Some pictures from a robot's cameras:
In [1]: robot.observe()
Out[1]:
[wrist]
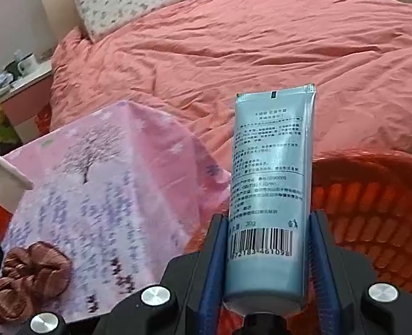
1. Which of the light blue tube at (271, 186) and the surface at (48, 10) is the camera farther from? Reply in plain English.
For the light blue tube at (271, 186) versus the surface at (48, 10), the deeper object is the surface at (48, 10).
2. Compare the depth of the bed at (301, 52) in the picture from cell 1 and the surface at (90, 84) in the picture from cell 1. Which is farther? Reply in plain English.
For the bed at (301, 52) in the picture from cell 1 versus the surface at (90, 84) in the picture from cell 1, the deeper object is the surface at (90, 84) in the picture from cell 1.
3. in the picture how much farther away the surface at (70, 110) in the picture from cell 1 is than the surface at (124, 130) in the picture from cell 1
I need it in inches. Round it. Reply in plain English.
Compared with the surface at (124, 130) in the picture from cell 1, the surface at (70, 110) in the picture from cell 1 is farther from the lens by 33 in.
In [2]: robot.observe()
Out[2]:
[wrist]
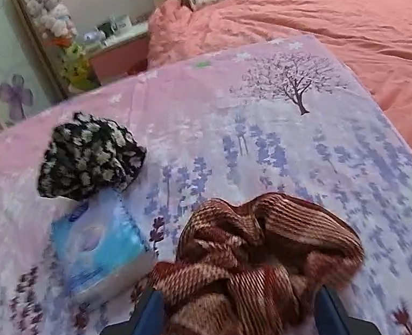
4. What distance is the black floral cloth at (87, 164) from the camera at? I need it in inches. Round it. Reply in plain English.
The depth of the black floral cloth at (87, 164) is 8 in.
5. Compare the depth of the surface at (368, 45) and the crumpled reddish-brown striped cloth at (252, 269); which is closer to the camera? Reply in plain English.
Looking at the surface at (368, 45) and the crumpled reddish-brown striped cloth at (252, 269), the camera sits closer to the crumpled reddish-brown striped cloth at (252, 269).
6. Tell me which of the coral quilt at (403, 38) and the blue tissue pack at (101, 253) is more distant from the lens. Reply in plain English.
Between the coral quilt at (403, 38) and the blue tissue pack at (101, 253), the more distant from the lens is the coral quilt.
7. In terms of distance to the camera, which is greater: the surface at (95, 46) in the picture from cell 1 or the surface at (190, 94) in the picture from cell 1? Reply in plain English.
Of the surface at (95, 46) in the picture from cell 1 and the surface at (190, 94) in the picture from cell 1, the one with the larger depth is the surface at (95, 46) in the picture from cell 1.
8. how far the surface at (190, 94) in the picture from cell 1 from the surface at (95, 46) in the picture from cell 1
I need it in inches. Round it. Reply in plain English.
In the real scene, the surface at (190, 94) in the picture from cell 1 and the surface at (95, 46) in the picture from cell 1 are separated by 40 in, point to point.
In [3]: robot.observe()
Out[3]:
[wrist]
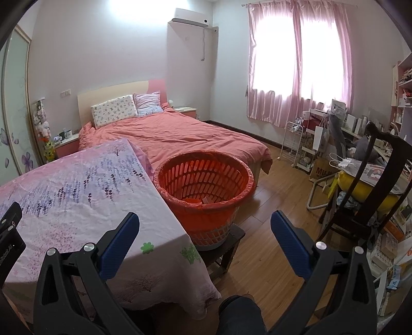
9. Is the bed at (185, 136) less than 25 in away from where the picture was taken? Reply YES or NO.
NO
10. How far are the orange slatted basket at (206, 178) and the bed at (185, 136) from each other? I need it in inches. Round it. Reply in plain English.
The orange slatted basket at (206, 178) and the bed at (185, 136) are 34 in apart.
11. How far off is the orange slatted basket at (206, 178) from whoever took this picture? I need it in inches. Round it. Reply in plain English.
In this image, the depth of the orange slatted basket at (206, 178) is roughly 23 in.
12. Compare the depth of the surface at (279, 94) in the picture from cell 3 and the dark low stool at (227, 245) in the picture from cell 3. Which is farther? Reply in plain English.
Checking the surface at (279, 94) in the picture from cell 3 against the dark low stool at (227, 245) in the picture from cell 3, the farther from the camera turns out to be the surface at (279, 94) in the picture from cell 3.
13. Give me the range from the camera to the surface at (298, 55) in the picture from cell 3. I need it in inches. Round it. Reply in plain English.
The estimated depth of the surface at (298, 55) in the picture from cell 3 from the camera is 60 in.
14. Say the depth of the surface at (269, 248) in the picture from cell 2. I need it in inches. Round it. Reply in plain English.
The range from the camera to the surface at (269, 248) in the picture from cell 2 is 6 in.
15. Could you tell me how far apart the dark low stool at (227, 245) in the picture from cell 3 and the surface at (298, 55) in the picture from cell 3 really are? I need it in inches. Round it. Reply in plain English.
The distance separating the dark low stool at (227, 245) in the picture from cell 3 and the surface at (298, 55) in the picture from cell 3 is roughly 95 in.
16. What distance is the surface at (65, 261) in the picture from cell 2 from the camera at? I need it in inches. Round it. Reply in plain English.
From the lens, the surface at (65, 261) in the picture from cell 2 is about 7 in away.
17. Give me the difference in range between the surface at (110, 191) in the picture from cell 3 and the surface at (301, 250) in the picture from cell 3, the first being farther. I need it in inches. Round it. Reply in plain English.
The difference in camera distance, the surface at (110, 191) in the picture from cell 3 minus the surface at (301, 250) in the picture from cell 3, is 10 in.
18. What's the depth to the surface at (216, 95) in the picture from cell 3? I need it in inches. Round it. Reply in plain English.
Looking through the camera, the surface at (216, 95) in the picture from cell 3 is about 122 in away.
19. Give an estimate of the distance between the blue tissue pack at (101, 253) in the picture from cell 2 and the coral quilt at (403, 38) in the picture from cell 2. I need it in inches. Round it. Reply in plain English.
The direct distance between the blue tissue pack at (101, 253) in the picture from cell 2 and the coral quilt at (403, 38) in the picture from cell 2 works out to 45 in.
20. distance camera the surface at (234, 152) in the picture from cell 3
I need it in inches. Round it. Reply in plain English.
From the lens, the surface at (234, 152) in the picture from cell 3 is about 44 in away.
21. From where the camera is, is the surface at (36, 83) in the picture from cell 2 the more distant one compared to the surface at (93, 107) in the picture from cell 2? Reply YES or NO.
YES
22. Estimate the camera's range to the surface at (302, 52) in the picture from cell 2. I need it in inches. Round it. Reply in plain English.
The camera sees the surface at (302, 52) in the picture from cell 2 at a depth of 14 in.
